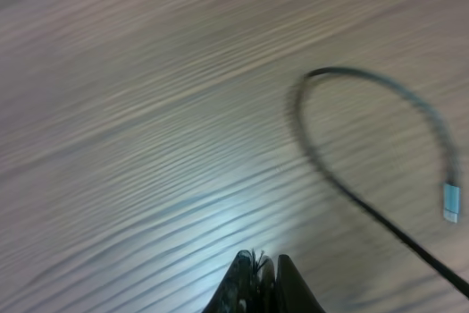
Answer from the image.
Q: Am I, at my fingertips, closer than 6 inches to the silvery plug? (yes/no)
A: no
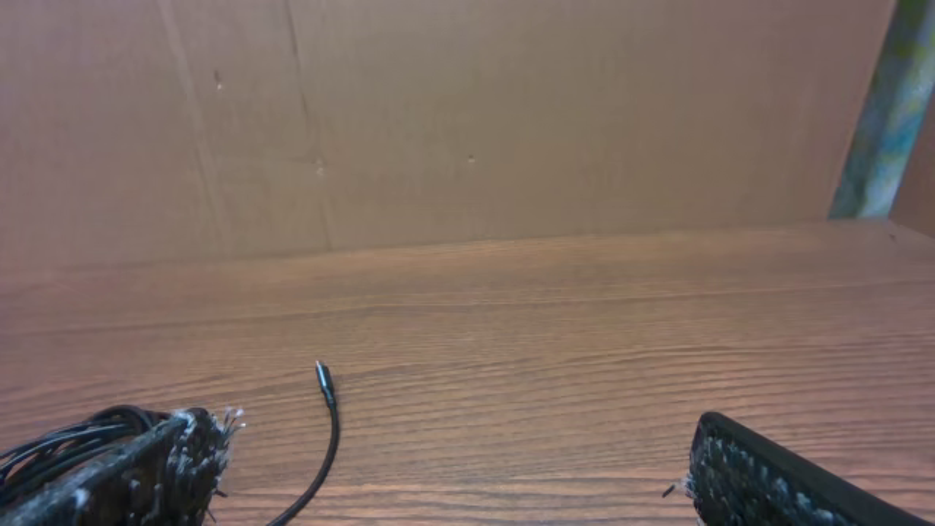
Q: Am I, at my fingertips, closer than 7 inches to the coil near <66, 440>? (yes/no)
A: no
